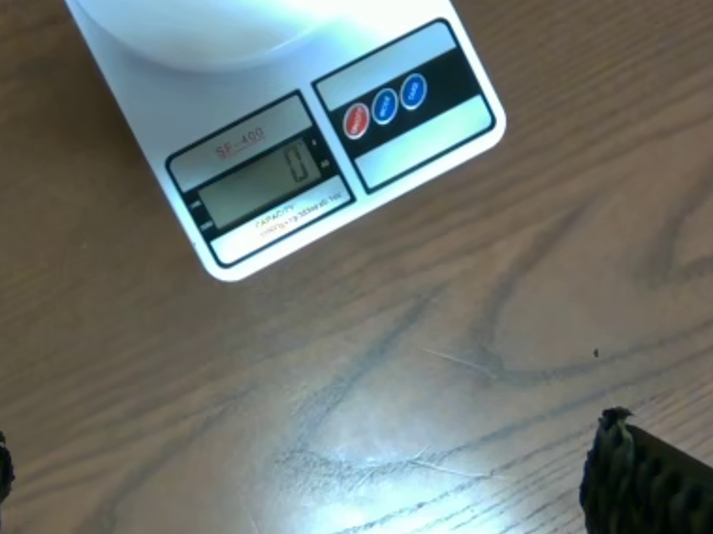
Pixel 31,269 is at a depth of 27.3 centimetres.
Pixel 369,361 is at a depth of 28.7 centimetres.
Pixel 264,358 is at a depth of 28.2 centimetres.
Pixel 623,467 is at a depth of 9.2 centimetres.
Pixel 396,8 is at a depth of 26.8 centimetres.
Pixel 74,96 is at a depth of 27.6 centimetres.
